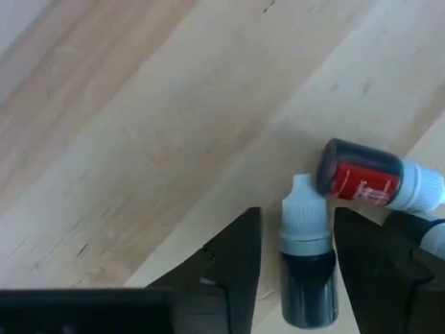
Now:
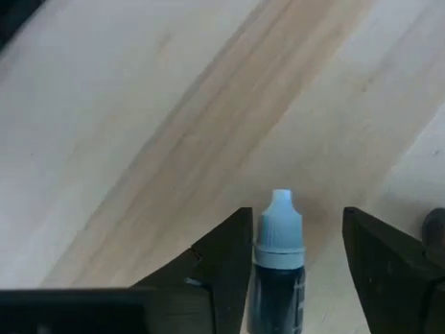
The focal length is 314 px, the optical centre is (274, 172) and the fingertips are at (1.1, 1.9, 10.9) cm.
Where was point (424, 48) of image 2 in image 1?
out of view
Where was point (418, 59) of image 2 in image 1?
out of view
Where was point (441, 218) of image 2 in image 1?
[332, 148]
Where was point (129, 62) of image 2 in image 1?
out of view
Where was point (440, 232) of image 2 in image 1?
[330, 162]
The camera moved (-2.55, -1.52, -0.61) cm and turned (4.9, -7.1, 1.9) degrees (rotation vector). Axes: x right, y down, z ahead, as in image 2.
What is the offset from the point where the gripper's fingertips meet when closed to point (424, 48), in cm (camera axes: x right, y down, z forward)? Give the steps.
Same point in image 1: out of view, so can't triangulate
Estimated depth ≈ 11.7 cm
Right of the camera = (x − centre x) × depth ÷ focal length = (424 − 274) × 11.7 ÷ 314 = 5.6 cm
Down from the camera = (y − centre y) × depth ÷ focal length = (48 − 172) × 11.7 ÷ 314 = -4.6 cm
From the fingertips = (right, down, depth) − fingertips = (5.6, -4.6, 11.7) − (1.1, 1.9, 10.9) = (4.5, -6.5, 0.8) cm
If I closed now, would that point be between the fingertips? no
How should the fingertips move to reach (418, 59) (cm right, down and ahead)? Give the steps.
Same point in image 1: out of view, so can't triangulate
Estimated depth ≈ 11.7 cm
Right of the camera = (x − centre x) × depth ÷ focal length = (418 − 274) × 11.7 ÷ 314 = 5.4 cm
Down from the camera = (y − centre y) × depth ÷ focal length = (59 − 172) × 11.7 ÷ 314 = -4.2 cm
From the fingertips = (right, down, depth) − fingertips = (5.4, -4.2, 11.7) − (1.1, 1.9, 10.9) = (4.3, -6.1, 0.8) cm
If I closed now, would that point be between the fingertips? no
